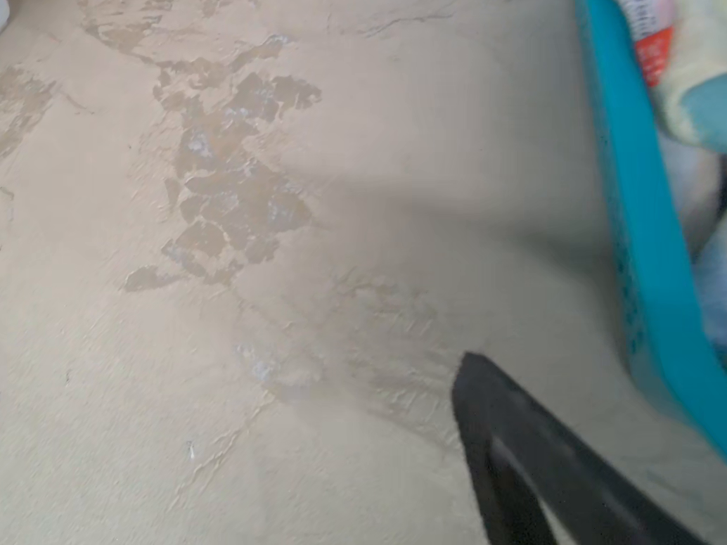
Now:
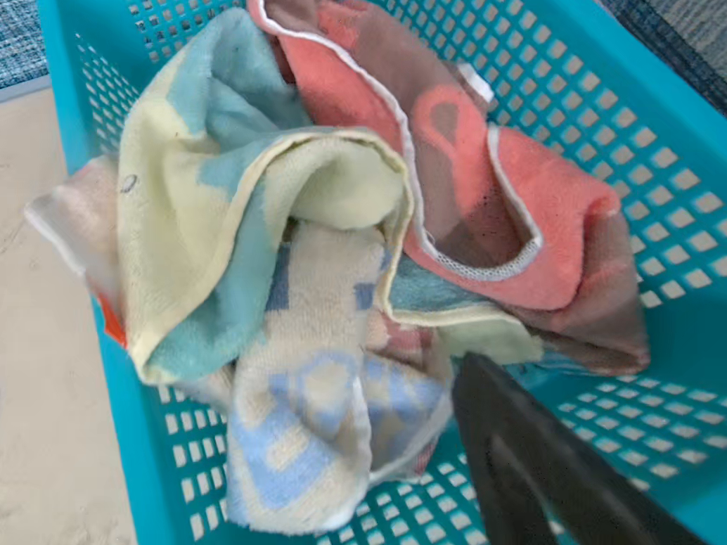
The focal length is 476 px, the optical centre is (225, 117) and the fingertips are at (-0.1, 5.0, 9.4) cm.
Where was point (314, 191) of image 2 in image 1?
out of view
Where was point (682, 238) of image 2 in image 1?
out of view
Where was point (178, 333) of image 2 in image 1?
[723, 90]
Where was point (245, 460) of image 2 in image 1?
out of view
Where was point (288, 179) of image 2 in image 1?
out of view
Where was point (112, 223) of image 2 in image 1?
out of view
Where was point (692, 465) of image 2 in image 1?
out of view
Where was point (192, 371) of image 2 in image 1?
[724, 137]
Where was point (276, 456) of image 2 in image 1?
out of view
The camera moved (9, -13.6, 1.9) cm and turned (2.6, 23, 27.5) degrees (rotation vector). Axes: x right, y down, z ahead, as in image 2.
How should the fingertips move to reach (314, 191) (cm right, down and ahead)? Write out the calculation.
In image 1: out of view, so can't triangulate
Depth by eye ≈ 19.9 cm
Right of the camera ≈ 3.7 cm
Down from the camera ≈ 2.9 cm
Offset = (right, down, depth) - fingertips = (3.7, 2.9, 19.9) - (-0.1, 5.0, 9.4) = (3.8, -2.1, 10.5) cm
Between the fingers? no
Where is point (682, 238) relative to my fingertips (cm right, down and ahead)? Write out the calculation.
In image 1: out of view, so can't triangulate
Depth by eye ≈ 20.5 cm
Right of the camera ≈ 19.8 cm
Down from the camera ≈ 4.9 cm
Offset = (right, down, depth) - fingertips = (19.8, 4.9, 20.5) - (-0.1, 5.0, 9.4) = (19.9, -0.1, 11.1) cm
Between the fingers? no
